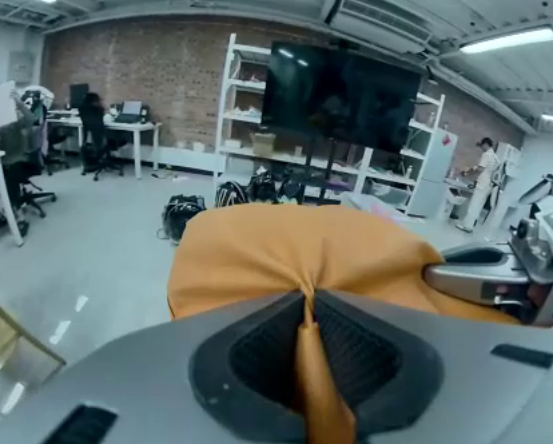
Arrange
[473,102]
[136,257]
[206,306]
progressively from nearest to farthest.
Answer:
[206,306]
[136,257]
[473,102]

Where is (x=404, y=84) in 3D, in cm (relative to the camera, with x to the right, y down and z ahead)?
(96.6, -103.7, 114.1)

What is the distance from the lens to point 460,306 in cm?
14.8

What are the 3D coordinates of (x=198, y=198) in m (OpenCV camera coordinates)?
(-0.653, -0.184, 1.648)

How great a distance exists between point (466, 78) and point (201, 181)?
5.112 m

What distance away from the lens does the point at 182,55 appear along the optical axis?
2313 millimetres

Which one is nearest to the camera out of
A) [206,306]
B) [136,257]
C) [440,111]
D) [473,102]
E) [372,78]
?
[206,306]

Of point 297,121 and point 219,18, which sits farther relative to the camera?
point 219,18

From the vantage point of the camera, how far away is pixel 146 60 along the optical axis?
2.315m

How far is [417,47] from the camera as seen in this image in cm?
171.1

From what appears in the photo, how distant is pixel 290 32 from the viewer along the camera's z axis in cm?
216.6

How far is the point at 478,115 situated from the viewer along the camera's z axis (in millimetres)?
2470

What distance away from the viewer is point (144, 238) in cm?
160.0

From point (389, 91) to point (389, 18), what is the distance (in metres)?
1.505

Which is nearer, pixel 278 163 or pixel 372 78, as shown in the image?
pixel 372 78

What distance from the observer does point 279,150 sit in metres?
2.748

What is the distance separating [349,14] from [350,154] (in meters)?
1.982

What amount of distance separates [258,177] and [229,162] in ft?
3.207

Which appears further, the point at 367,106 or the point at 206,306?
the point at 367,106

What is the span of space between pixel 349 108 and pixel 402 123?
1.507ft

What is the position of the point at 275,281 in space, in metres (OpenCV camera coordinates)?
(-0.001, 0.034, 0.117)

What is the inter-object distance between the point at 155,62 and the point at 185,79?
0.610 m

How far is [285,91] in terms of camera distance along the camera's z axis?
1.369 meters
